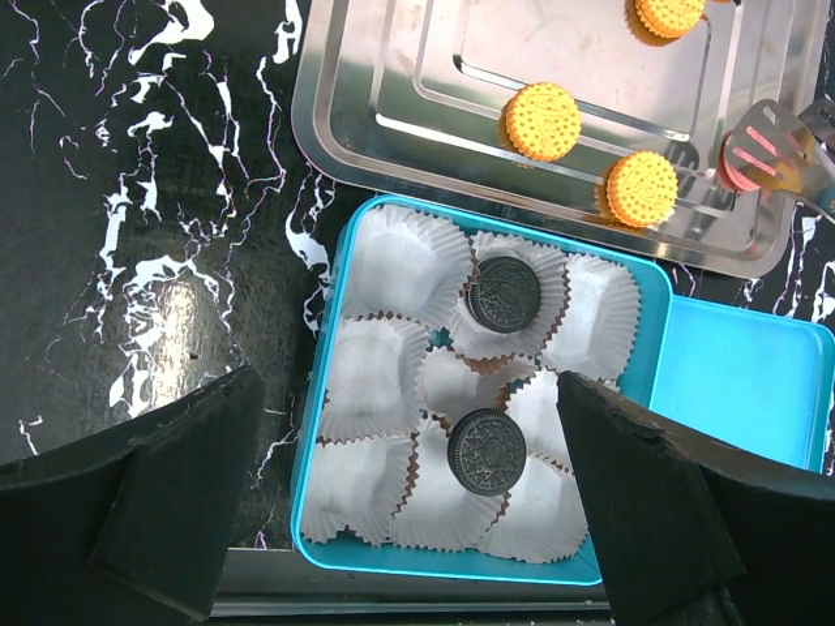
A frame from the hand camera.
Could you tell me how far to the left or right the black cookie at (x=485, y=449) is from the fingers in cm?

4 to the right

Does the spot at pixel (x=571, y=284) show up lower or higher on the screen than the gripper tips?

higher

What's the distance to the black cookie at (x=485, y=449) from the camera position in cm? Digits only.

28

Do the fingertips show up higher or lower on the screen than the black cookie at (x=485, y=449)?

higher

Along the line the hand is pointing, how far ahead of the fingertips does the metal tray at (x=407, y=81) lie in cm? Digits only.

22

